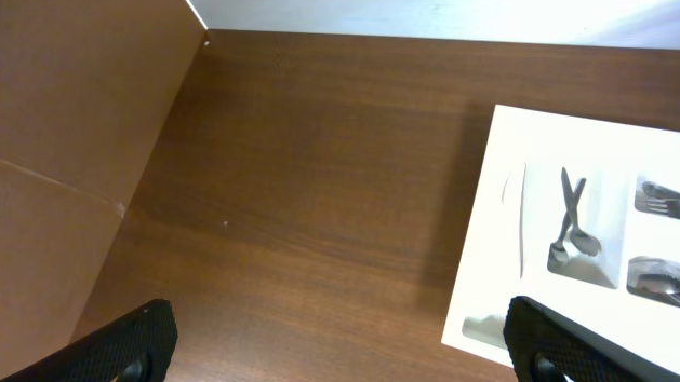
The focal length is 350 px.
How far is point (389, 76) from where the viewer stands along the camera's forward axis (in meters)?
0.617

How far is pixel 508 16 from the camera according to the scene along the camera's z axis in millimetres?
548

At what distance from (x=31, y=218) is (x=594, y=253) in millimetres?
758

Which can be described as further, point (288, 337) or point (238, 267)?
point (238, 267)

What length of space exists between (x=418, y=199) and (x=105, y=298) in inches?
21.28

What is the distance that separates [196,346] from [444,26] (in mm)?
654

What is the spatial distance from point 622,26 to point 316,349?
650 mm

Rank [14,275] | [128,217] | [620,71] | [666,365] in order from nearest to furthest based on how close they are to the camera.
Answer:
[666,365]
[14,275]
[620,71]
[128,217]

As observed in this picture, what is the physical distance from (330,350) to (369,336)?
0.188 ft

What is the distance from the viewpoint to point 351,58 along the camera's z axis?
64.9 cm

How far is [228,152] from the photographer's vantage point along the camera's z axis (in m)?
0.634

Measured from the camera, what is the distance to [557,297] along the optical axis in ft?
1.410

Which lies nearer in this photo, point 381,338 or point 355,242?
point 381,338

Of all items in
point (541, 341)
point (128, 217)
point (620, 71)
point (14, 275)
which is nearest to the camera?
point (541, 341)

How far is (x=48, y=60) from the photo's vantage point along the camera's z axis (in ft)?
1.566

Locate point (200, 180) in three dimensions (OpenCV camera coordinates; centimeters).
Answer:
(-24.8, -1.8, 62.5)

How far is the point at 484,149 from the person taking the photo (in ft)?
1.751

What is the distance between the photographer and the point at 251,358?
498 mm

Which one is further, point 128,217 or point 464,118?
point 128,217

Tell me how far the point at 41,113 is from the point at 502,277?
663mm

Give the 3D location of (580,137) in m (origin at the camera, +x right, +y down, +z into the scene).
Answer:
(0.327, -0.073, 0.471)

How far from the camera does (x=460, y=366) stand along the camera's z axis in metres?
0.439

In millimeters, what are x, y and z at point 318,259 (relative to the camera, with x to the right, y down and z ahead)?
(-32, 103, 529)
